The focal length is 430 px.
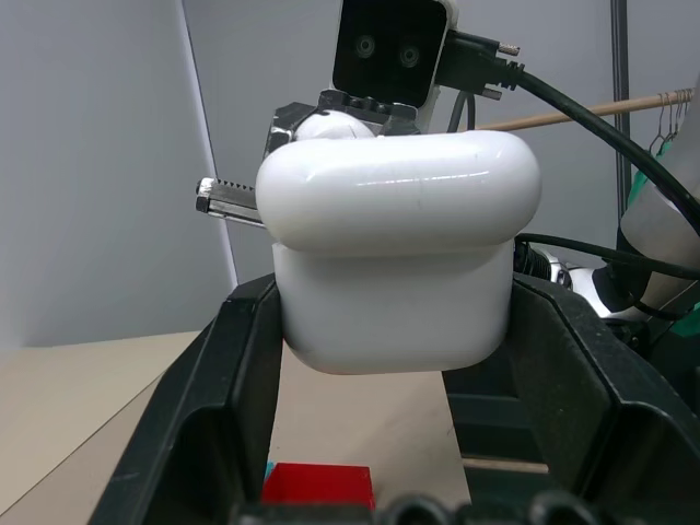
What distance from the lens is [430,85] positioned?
17.3 centimetres

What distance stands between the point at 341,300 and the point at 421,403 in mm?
363

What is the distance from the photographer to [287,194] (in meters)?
0.071

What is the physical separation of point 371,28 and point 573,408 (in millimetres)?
154

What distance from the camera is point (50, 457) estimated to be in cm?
41.5

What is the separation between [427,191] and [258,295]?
37 millimetres

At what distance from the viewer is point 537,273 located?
11.41 inches

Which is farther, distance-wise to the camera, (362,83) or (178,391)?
(362,83)

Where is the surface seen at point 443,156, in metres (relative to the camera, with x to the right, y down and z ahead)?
(0.016, -0.018, 0.072)

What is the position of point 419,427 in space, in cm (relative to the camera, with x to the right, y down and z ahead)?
(6.1, 14.4, 38.0)

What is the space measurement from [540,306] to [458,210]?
2.6cm

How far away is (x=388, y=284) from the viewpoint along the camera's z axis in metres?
0.085

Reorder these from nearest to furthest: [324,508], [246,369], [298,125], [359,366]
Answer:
[324,508] < [246,369] < [359,366] < [298,125]

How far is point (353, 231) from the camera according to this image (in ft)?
0.239

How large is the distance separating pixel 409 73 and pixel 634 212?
0.651 feet

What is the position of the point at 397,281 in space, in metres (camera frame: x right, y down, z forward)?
(0.009, 0.003, 0.085)

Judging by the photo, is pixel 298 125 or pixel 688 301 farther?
pixel 688 301

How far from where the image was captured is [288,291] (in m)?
0.088

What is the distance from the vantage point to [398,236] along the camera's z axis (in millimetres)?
74

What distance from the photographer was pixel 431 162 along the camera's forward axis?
0.072 meters

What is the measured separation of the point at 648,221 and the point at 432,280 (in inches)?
9.66

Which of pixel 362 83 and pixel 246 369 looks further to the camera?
pixel 362 83

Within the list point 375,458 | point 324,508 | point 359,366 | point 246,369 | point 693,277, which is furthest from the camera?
point 375,458
